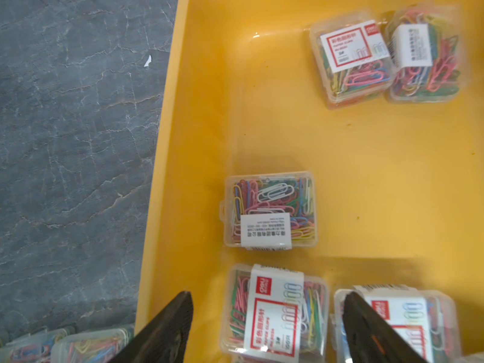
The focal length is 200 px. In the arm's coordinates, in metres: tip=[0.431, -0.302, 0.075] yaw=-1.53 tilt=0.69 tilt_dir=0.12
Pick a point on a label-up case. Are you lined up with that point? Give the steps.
Label-up case: at (276, 314)
Where the gripper would land if lowered straight down: (273, 278)
Error right in the picture ≈ 0.001 m
Error up in the picture ≈ -0.020 m
Picture right, in the arm's axes = (cos(yaw), sin(yaw)) = (cos(-1.53), sin(-1.53)) = (0.041, -0.999)
Picture up, in the arm's axes = (-sin(yaw), cos(yaw)) = (0.999, 0.041)
Move = error right × picture right + error up × picture up = 0.001 × (0.041, -0.999) + (-0.020) × (0.999, 0.041) = (-0.020, -0.002) m
Goal = tip + move = (0.431, -0.302) + (-0.020, -0.002) = (0.411, -0.304) m
Distance to move = √((-0.020)² + (-0.002)²) = 0.02010 m
Lined up (within 0.02 m)? 0.02010 ≥ 0.02, so no
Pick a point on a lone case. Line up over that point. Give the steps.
Lone case: at (270, 210)
Where the gripper would land if lowered straight down: (273, 278)
Error right in the picture ≈ -0.002 m
Error up in the picture ≈ 0.043 m
Picture right, in the arm's axes = (cos(yaw), sin(yaw)) = (cos(-1.53), sin(-1.53)) = (0.041, -0.999)
Picture up, in the arm's axes = (-sin(yaw), cos(yaw)) = (0.999, 0.041)
Move = error right × picture right + error up × picture up = -0.002 × (0.041, -0.999) + 0.043 × (0.999, 0.041) = (0.043, 0.004) m
Goal = tip + move = (0.431, -0.302) + (0.043, 0.004) = (0.474, -0.298) m
Distance to move = √(0.043² + 0.004²) = 0.043 m
Lined up before moving (within 0.02 m)? 0.043 ≥ 0.02, so no
